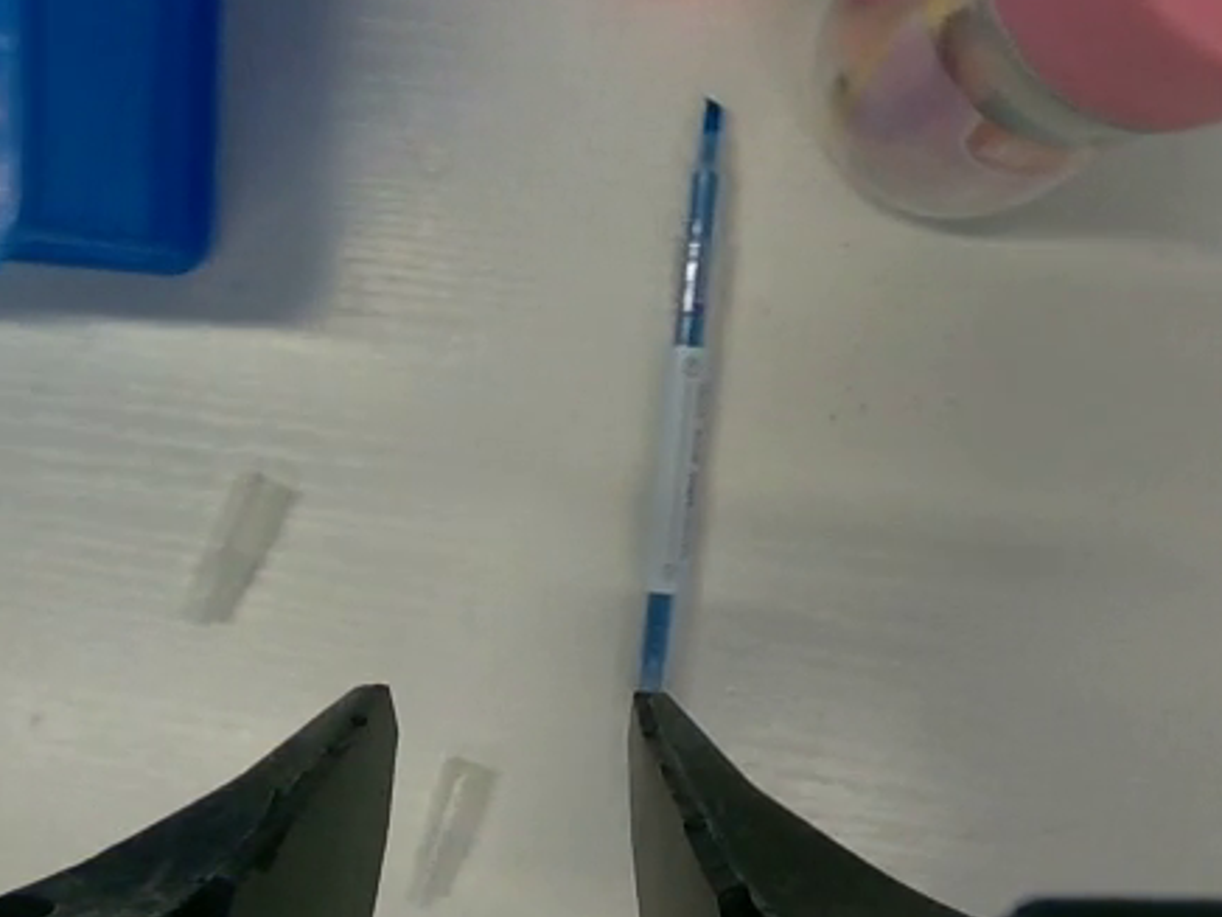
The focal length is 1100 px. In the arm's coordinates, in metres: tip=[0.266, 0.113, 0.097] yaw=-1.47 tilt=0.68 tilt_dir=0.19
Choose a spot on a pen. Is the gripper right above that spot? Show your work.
Pen: pixel (688, 371)
Where the gripper would land: (554, 593)
Error right in the image ≈ 0.027 m
Error up in the image ≈ 0.046 m
Image right, in the arm's axes = (cos(yaw), sin(yaw)) = (cos(-1.47), sin(-1.47)) = (0.101, -0.995)
Image up, in the arm's axes = (-sin(yaw), cos(yaw)) = (0.995, 0.101)
Move = error right × image right + error up × image up = 0.027 × (0.101, -0.995) + 0.046 × (0.995, 0.101) = (0.048, -0.022) m
Goal = tip + move = (0.266, 0.113) + (0.048, -0.022) = (0.314, 0.091) m
Length of the move = √(0.048² + (-0.022)²) = 0.053 m
Lined up (within 0.02 m)? 0.053 ≥ 0.02, so no
